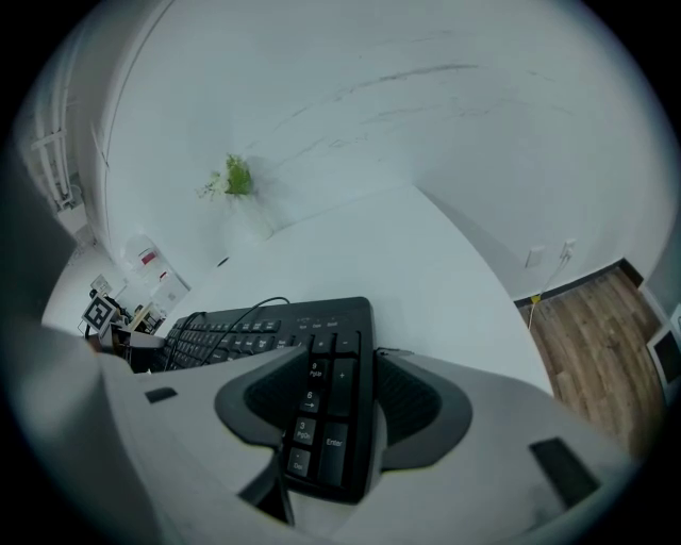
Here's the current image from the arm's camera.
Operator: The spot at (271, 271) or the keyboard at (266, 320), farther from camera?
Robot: The spot at (271, 271) is the more distant one.
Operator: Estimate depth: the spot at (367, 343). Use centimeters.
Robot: Depth: 11.4 centimeters.
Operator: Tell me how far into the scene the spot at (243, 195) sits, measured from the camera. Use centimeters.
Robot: 47.0 centimeters, roughly.
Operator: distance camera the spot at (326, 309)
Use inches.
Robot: I'd estimate 5.5 inches.
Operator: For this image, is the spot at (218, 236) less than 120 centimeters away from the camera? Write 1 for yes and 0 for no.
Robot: 1
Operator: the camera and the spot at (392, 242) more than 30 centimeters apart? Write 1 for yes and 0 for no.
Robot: 0
